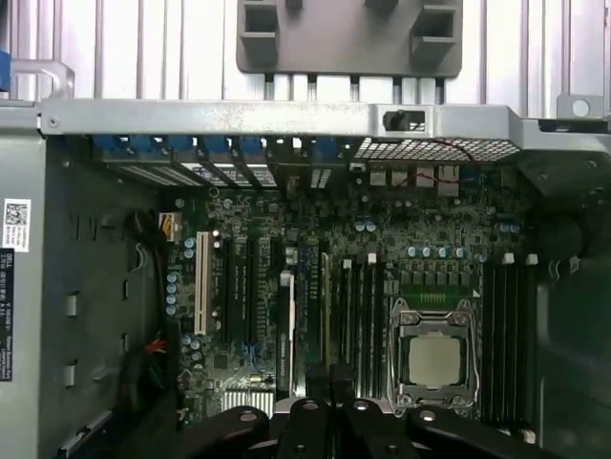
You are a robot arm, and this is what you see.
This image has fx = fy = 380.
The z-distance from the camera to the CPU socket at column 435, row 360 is 31.9 centimetres.
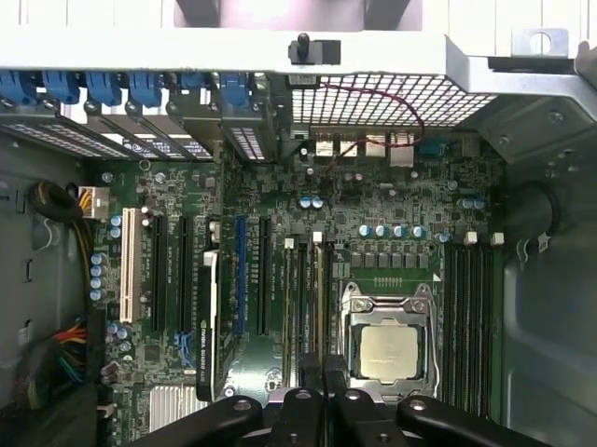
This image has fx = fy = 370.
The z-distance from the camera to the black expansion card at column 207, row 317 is 21.8 centimetres.
